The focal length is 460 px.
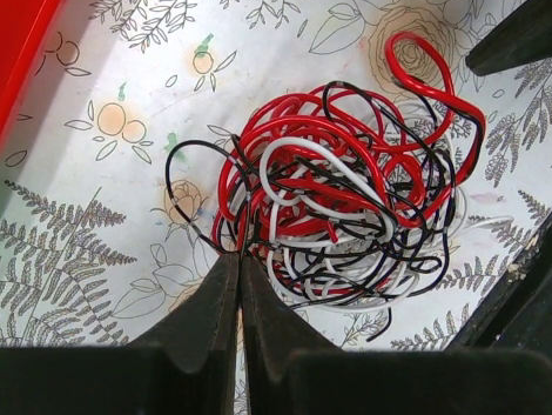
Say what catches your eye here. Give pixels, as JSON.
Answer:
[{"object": "cables", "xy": [348, 203]}]

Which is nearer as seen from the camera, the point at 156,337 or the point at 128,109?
the point at 156,337

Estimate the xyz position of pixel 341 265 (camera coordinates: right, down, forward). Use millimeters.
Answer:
(28, 25, 203)

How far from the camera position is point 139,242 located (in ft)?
0.640

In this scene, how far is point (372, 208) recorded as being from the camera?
17.7 centimetres

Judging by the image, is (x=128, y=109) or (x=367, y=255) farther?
(x=367, y=255)

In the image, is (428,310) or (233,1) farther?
(428,310)

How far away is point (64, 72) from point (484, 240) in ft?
0.668

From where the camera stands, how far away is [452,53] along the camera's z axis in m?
0.204

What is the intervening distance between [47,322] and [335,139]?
146 mm

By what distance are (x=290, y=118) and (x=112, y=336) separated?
0.125 metres

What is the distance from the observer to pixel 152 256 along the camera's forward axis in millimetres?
198

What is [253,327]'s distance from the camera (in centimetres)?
8.8

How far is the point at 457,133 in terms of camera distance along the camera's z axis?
213 mm

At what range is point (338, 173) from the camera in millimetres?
183

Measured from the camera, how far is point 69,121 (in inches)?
7.00

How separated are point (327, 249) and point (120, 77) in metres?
0.111

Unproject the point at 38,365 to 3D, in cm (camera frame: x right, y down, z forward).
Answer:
(-1.7, 1.1, 3.2)
